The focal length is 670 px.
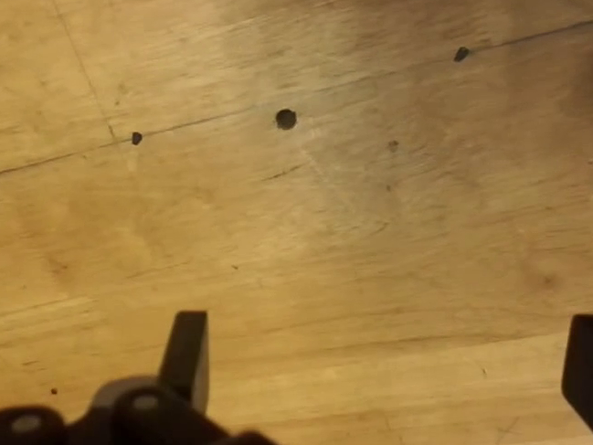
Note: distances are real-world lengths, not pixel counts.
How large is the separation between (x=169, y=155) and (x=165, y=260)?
0.194 ft

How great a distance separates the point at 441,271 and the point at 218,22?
0.158 meters

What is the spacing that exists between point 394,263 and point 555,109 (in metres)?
0.101

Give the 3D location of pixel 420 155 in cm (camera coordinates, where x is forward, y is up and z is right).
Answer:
(30.2, 3.0, 5.5)

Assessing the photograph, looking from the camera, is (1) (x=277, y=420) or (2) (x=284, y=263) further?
(1) (x=277, y=420)

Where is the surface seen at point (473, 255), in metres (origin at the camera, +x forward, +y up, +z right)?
(0.326, -0.016, 0.085)

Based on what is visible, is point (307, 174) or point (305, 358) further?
point (305, 358)

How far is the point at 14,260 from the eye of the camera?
0.349 meters

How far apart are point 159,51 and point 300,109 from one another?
0.065 metres

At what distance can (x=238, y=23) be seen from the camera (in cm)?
28.0

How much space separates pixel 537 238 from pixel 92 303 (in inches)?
9.05

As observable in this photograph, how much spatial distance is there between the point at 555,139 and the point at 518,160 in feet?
0.056

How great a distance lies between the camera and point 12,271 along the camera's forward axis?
0.353 m

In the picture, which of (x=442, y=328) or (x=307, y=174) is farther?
(x=442, y=328)

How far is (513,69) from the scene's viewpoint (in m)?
0.281

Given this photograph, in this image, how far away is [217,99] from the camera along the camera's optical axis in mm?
296

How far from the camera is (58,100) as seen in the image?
0.992 feet

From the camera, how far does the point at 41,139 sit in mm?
312

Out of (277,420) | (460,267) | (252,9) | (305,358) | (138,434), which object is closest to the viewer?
(138,434)

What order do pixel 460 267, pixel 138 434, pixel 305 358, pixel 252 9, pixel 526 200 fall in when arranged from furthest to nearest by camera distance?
pixel 305 358 → pixel 460 267 → pixel 526 200 → pixel 252 9 → pixel 138 434

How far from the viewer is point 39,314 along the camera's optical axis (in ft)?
1.199

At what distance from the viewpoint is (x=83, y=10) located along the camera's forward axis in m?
0.281

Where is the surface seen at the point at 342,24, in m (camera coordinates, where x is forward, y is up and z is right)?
(0.277, 0.081, 0.018)
